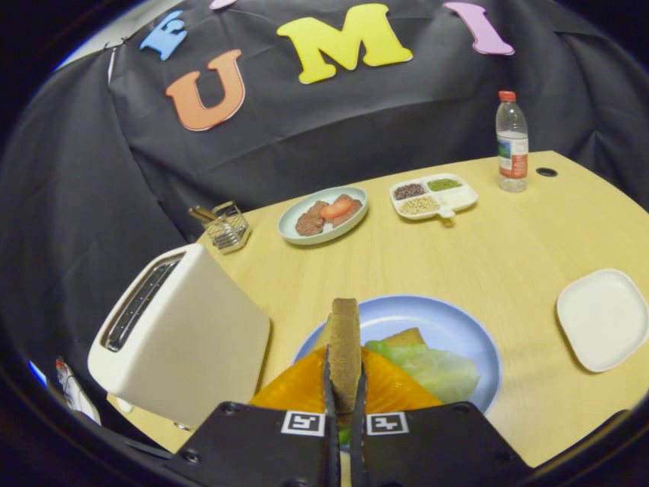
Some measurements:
How much distance lies between point (485, 347) and the white toaster at pixel (180, 335), point to point?
Answer:
265 millimeters
checking depth order, the white toaster at pixel (180, 335) or point (362, 321) nearer the camera?
Answer:
the white toaster at pixel (180, 335)
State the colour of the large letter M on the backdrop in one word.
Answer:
Yellow
How far are the blue plate at pixel (426, 320) and point (472, 118) from each other?
Answer:
721 millimeters
what's the gap in depth from the blue plate at pixel (426, 320) to point (308, 284)
Answer:
138 millimeters
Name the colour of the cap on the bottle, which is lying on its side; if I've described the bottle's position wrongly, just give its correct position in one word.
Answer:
Upright
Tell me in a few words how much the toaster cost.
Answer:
Can't tell from the photo
